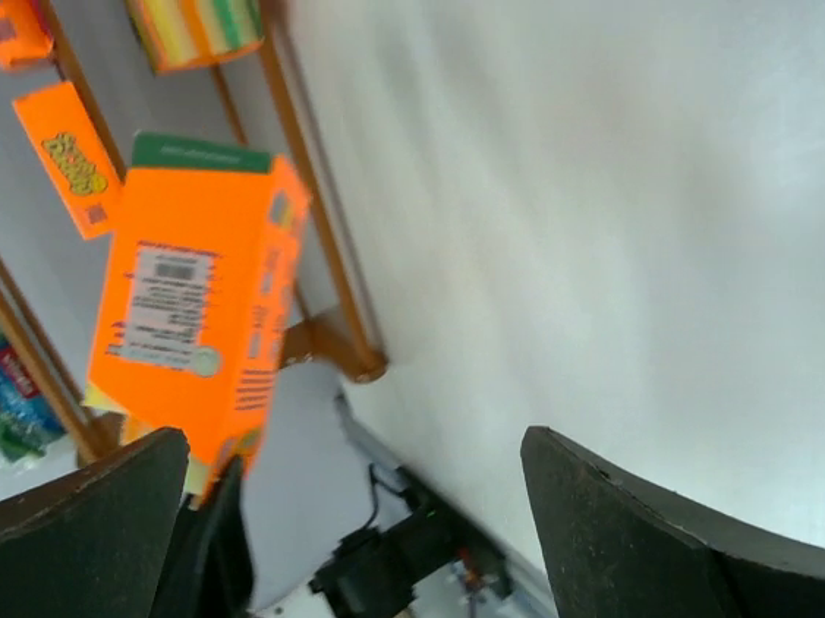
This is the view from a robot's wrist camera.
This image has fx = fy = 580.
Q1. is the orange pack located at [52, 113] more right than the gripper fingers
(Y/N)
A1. N.

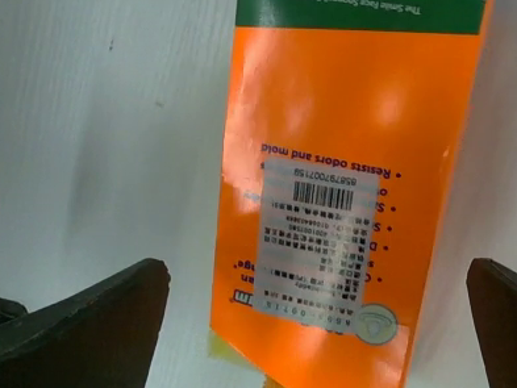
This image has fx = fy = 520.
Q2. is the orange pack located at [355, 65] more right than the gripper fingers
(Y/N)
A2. Y.

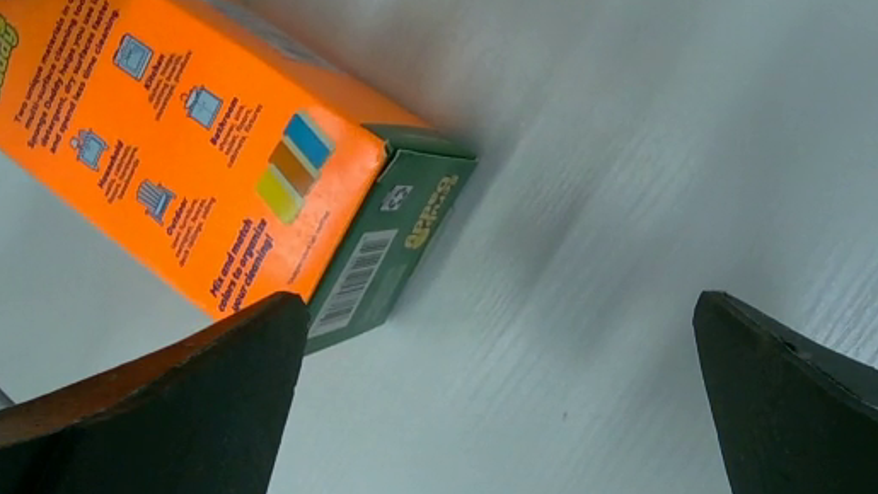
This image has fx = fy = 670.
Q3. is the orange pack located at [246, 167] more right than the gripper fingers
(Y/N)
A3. N.

